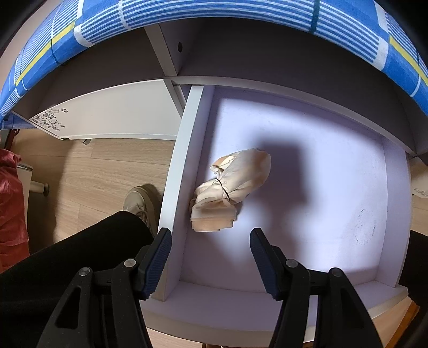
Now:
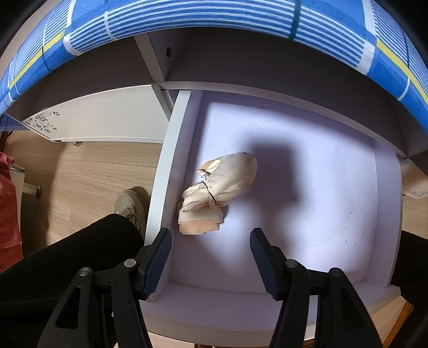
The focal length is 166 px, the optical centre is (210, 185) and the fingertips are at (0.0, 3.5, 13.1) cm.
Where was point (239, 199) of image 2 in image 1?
[253, 195]
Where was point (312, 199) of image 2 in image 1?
[320, 199]
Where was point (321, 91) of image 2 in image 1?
[332, 88]
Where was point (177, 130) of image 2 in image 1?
[190, 126]
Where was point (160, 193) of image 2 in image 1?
[174, 190]
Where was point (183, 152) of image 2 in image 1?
[196, 148]
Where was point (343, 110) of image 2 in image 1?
[354, 106]
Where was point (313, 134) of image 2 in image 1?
[324, 131]
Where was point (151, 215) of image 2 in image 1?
[163, 212]
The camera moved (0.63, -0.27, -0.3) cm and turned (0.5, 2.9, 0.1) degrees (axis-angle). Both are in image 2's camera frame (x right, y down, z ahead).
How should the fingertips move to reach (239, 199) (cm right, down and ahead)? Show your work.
Match in image 1: (253, 195)
Lens distortion: small
With the camera's turn undone = (253, 195) rotated by (-0.5, -2.9, -0.1) degrees = (244, 196)
Disparity in x = 244 - 239 = 5 px, too small to triangulate
Estimated depth ≈ 23.4 cm
Right of the camera = (x - centre x) · depth / focal length = (239 - 210) · 23.4 / 166 = 4.1 cm
Down from the camera = (y - centre y) · depth / focal length = (199 - 185) · 23.4 / 166 = 2.0 cm
Offset = (right, down, depth) - fingertips = (4.1, 2.0, 23.4) - (0.0, 3.5, 13.1) = (4.1, -1.5, 10.3) cm
Would the fingertips close on that exact spot? no
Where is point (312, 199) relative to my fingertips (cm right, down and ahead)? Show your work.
Match in image 1: (320, 199)
Lens distortion: too large to triangulate
Estimated depth ≈ 23.0 cm
Right of the camera ≈ 16.3 cm
Down from the camera ≈ 2.2 cm
Offset = (right, down, depth) - fingertips = (16.3, 2.2, 23.0) - (0.0, 3.5, 13.1) = (16.3, -1.3, 9.9) cm
Would the fingertips close on that exact spot? no
